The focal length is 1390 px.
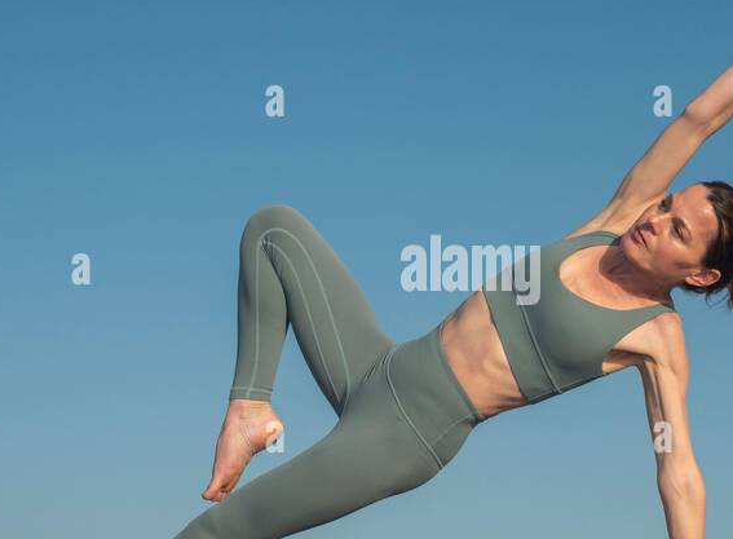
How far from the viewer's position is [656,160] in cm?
506

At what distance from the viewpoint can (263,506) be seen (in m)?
4.85

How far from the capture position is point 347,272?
5447 millimetres

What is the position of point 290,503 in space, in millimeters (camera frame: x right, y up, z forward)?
(-264, -815, 4846)

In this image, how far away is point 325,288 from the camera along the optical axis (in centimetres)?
536

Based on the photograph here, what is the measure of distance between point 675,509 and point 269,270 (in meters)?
1.79

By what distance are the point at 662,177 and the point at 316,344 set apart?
1.45 metres

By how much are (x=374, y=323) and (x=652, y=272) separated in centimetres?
111

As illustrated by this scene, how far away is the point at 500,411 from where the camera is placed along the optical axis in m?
5.06

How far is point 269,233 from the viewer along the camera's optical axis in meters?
5.42

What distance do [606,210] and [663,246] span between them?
0.41m

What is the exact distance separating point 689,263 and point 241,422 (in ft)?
5.76

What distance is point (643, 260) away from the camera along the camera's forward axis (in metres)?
4.87

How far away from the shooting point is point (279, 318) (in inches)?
213

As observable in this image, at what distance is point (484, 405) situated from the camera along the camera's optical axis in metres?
5.00

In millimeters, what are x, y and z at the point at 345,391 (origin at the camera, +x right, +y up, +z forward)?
(-76, -460, 5275)

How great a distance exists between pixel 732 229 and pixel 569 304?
64 cm

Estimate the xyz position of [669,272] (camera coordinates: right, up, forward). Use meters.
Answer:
(1.08, -0.01, 4.89)
